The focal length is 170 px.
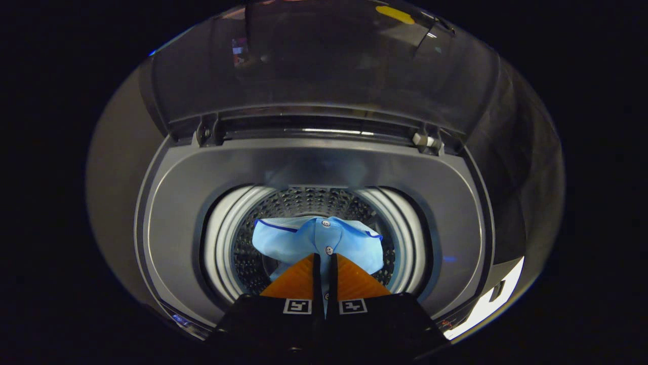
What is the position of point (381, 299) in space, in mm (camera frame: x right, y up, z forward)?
(27, -63, 62)

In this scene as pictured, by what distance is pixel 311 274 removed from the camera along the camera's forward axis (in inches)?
4.02

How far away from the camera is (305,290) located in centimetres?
8.1

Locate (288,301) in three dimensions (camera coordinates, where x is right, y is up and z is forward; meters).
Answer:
(-0.019, -0.064, 0.063)

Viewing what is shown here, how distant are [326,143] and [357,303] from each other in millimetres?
111

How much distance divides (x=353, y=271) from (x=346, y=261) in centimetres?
1.7

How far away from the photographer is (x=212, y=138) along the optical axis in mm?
104

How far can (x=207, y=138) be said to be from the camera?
4.12 inches

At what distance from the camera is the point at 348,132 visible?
127mm

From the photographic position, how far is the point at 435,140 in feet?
0.38

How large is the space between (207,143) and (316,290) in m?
0.14

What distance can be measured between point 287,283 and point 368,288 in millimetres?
51

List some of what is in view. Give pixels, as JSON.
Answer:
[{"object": "drum", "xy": [304, 203]}, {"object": "light blue shirt", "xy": [314, 238]}, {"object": "washing machine", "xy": [314, 167]}, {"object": "lid", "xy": [324, 61]}]

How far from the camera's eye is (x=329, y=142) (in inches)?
4.28

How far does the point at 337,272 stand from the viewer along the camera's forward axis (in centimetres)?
10.4
